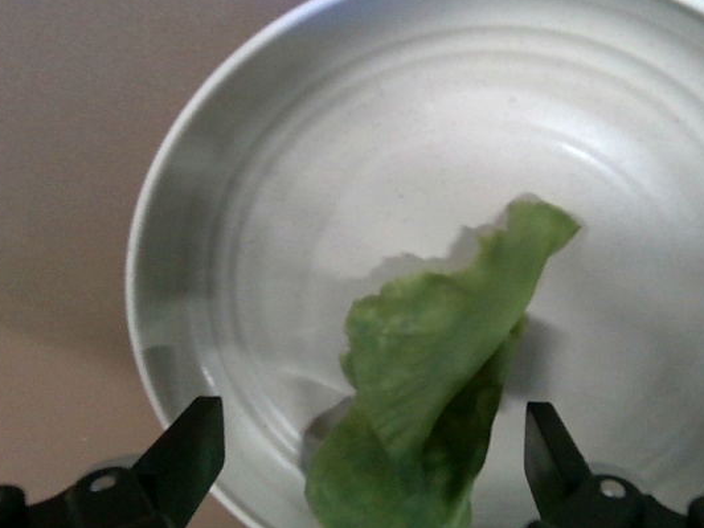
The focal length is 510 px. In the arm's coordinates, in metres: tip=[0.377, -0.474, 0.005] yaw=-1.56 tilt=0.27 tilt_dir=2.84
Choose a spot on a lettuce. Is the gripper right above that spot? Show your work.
Lettuce: at (393, 471)
Where the gripper would land: (375, 425)
Gap right in the image ≈ 0.009 m
Gap up in the image ≈ 0.009 m (measured in the arm's xy plane; from this camera angle, the point appears below the landing spot)
Image right, in the arm's axes = (cos(yaw), sin(yaw)) = (cos(-1.56), sin(-1.56)) = (0.011, -1.000)
Image up, in the arm's axes = (-sin(yaw), cos(yaw)) = (1.000, 0.011)
Move = gap right · image right + gap up · image up = 0.009 · (0.011, -1.000) + 0.009 · (1.000, 0.011) = (0.009, -0.009) m
New position = tip + move = (0.377, -0.474) + (0.009, -0.009) = (0.386, -0.483) m
Length of the move = √(0.009² + (-0.009)²) = 0.013 m
Lined up (within 0.02 m)? 0.013 < 0.02, so yes
